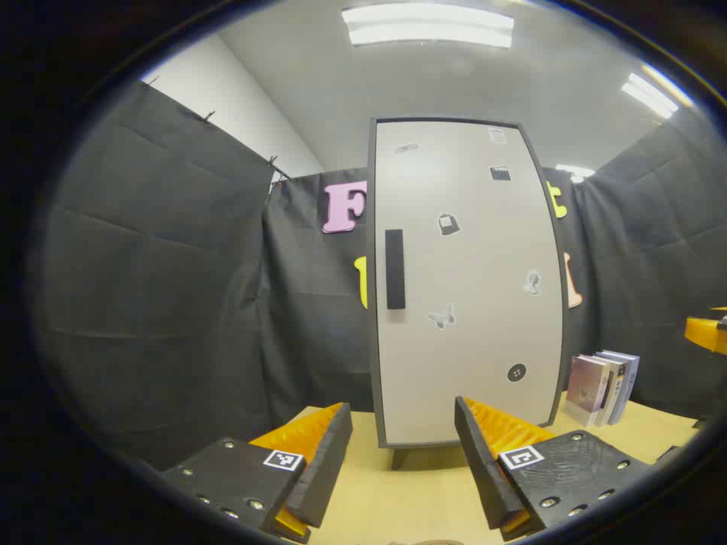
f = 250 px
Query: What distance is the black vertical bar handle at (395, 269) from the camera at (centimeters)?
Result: 42.4 centimetres
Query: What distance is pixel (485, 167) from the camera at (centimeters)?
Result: 42.9 centimetres
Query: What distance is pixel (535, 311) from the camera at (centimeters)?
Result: 35.9 centimetres
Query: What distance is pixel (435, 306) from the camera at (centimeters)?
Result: 41.3 centimetres
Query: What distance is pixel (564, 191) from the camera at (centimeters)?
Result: 99.8 centimetres
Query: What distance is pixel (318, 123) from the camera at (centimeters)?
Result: 231.1 centimetres
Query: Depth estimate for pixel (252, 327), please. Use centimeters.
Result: 108.2 centimetres
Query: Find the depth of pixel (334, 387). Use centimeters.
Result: 99.8 centimetres
